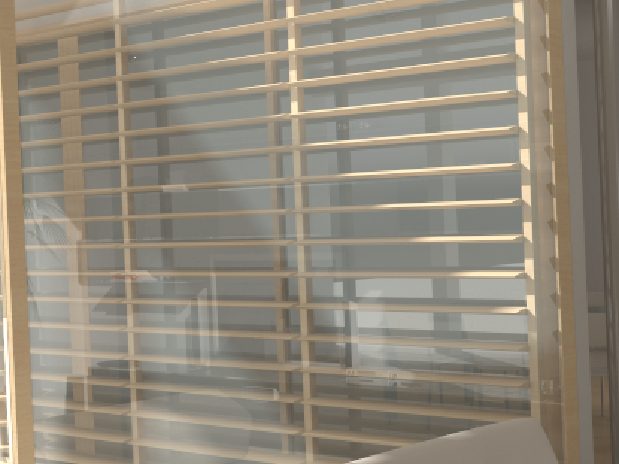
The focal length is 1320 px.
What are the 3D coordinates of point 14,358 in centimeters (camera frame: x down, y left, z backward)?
(34, 79, -372)

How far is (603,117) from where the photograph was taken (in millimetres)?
5763

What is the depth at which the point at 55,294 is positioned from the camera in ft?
12.5

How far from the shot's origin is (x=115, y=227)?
3.95m

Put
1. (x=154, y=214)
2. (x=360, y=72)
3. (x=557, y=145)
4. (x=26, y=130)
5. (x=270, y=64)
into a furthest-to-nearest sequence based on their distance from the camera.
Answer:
1. (x=557, y=145)
2. (x=360, y=72)
3. (x=270, y=64)
4. (x=154, y=214)
5. (x=26, y=130)

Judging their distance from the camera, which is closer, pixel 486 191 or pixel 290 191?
pixel 290 191

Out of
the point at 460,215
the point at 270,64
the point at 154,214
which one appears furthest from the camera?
the point at 460,215

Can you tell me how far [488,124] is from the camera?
5.19 m

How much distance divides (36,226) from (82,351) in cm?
39

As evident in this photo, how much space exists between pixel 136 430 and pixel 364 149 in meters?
1.32

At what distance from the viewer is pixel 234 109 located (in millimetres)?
4277

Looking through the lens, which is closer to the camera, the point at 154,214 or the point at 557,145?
the point at 154,214

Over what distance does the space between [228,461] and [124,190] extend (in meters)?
0.93

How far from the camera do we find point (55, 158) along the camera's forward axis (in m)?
3.82

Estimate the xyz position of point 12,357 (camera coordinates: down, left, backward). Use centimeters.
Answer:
(34, 80, -372)

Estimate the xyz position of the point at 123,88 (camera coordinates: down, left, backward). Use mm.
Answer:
(-423, 544, -3980)

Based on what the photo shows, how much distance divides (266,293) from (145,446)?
2.14 ft

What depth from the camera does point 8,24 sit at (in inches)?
146

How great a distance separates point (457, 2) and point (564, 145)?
0.88 m

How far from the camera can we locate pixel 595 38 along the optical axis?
19.0 ft

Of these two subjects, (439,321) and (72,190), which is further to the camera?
(439,321)

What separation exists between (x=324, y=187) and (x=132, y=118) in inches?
32.2

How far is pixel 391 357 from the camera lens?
188 inches
